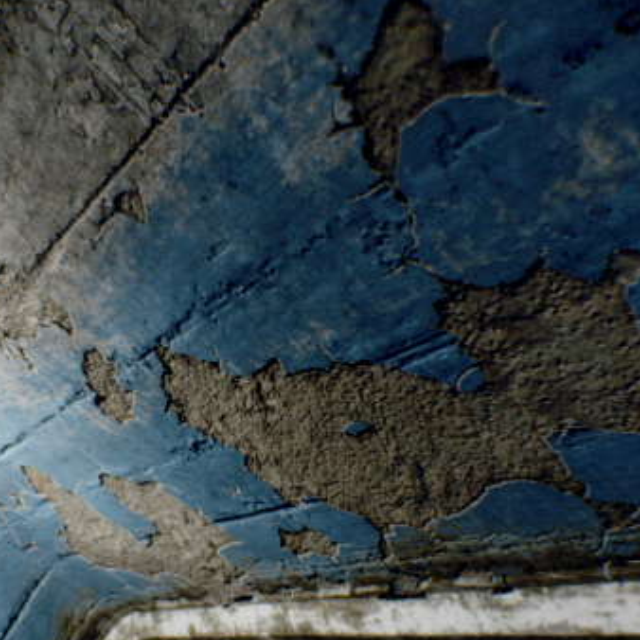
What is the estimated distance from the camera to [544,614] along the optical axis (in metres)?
1.65

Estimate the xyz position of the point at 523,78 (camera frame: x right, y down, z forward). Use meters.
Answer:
(0.26, -0.31, 0.89)

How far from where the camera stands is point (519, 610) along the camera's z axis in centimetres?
168

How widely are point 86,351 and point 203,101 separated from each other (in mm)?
832

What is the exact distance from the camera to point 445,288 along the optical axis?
1.14 m

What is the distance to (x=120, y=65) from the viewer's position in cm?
101

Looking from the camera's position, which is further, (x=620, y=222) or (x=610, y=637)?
(x=610, y=637)

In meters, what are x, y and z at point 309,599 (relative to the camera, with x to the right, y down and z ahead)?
(-0.05, 1.02, 2.14)

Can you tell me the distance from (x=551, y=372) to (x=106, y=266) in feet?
3.08

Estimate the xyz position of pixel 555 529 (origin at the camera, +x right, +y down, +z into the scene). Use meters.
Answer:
(0.54, 0.50, 1.50)

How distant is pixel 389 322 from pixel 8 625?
8.57 feet

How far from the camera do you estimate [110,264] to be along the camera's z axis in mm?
1324

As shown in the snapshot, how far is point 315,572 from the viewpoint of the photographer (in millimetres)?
2030

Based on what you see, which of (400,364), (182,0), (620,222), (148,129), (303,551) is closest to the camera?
(182,0)

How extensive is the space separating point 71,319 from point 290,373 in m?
0.60

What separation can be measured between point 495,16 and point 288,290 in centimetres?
58

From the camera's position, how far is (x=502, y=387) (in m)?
1.26

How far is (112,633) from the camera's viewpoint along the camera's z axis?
9.61 feet

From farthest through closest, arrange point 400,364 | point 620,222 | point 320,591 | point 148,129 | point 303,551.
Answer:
point 320,591
point 303,551
point 400,364
point 148,129
point 620,222

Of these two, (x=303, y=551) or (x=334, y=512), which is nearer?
(x=334, y=512)

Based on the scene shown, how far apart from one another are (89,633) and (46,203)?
2573 mm

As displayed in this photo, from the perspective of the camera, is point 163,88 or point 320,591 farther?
point 320,591

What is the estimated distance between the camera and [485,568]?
1.70m
